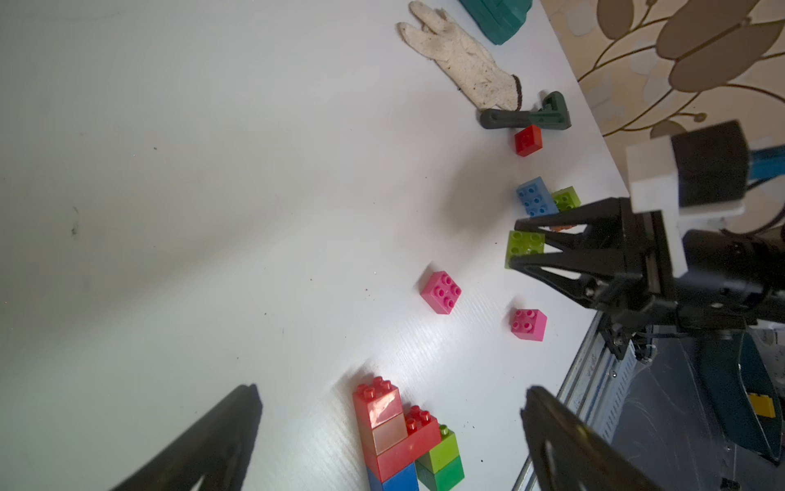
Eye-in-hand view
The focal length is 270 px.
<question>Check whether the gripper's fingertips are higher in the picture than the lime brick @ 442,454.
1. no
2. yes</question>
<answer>2</answer>
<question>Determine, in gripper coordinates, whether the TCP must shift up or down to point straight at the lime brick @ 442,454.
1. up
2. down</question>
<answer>2</answer>
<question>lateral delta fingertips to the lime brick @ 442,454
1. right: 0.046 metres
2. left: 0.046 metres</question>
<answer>1</answer>
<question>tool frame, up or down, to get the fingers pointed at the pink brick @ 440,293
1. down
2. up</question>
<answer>1</answer>
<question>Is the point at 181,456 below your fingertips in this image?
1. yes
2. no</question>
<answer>1</answer>
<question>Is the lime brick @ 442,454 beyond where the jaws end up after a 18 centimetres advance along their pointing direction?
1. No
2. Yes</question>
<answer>1</answer>
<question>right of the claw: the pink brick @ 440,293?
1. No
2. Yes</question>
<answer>2</answer>
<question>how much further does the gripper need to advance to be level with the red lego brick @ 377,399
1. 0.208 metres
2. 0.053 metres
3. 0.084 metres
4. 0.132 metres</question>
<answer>3</answer>
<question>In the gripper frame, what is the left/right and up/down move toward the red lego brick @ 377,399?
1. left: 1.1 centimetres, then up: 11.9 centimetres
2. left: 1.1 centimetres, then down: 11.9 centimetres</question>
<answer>2</answer>
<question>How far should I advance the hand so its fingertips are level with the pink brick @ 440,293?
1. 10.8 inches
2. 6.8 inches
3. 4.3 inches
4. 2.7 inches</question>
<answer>2</answer>
